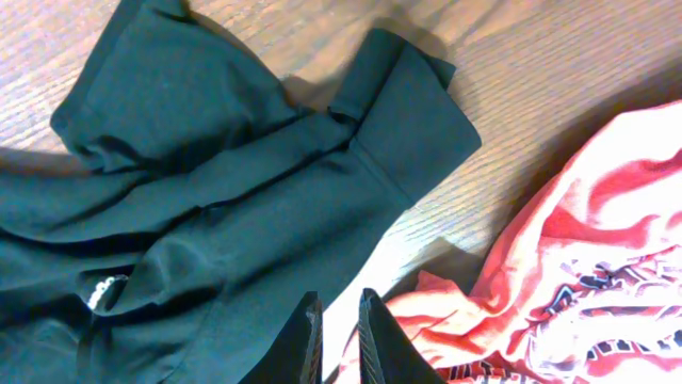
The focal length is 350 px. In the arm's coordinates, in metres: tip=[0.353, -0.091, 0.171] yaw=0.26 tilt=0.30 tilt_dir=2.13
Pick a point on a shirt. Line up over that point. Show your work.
Shirt: at (213, 192)
Where the gripper would land: (359, 202)
Gap right in the picture ≈ -0.115 m
Gap up in the picture ≈ 0.007 m
Picture right, in the arm's axes = (cos(yaw), sin(yaw)) = (cos(0.26), sin(0.26)) = (0.966, 0.257)
Picture up, in the arm's axes = (-sin(yaw), cos(yaw)) = (-0.257, 0.966)
Move = gap right · picture right + gap up · picture up = -0.115 · (0.966, 0.257) + 0.007 · (-0.257, 0.966) = (-0.113, -0.023) m
Target = tip + move = (0.353, -0.091) + (-0.113, -0.023) = (0.240, -0.114) m
Distance to move = √((-0.113)² + (-0.023)²) = 0.115 m
Lined up before the move (within 0.02 m)? 0.115 ≥ 0.02, so no
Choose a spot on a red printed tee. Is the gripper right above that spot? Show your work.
Red printed tee: at (577, 266)
Where the gripper would land: (359, 202)
Gap right in the picture ≈ 0.164 m
Gap up in the picture ≈ -0.045 m
Picture right, in the arm's axes = (cos(yaw), sin(yaw)) = (cos(0.26), sin(0.26)) = (0.966, 0.257)
Picture up, in the arm's axes = (-sin(yaw), cos(yaw)) = (-0.257, 0.966)
Move = gap right · picture right + gap up · picture up = 0.164 · (0.966, 0.257) + (-0.045) · (-0.257, 0.966) = (0.170, -0.001) m
Target = tip + move = (0.353, -0.091) + (0.170, -0.001) = (0.523, -0.092) m
Distance to move = √(0.170² + (-0.001)²) = 0.170 m
Lined up (within 0.02 m)? 0.170 ≥ 0.02, so no
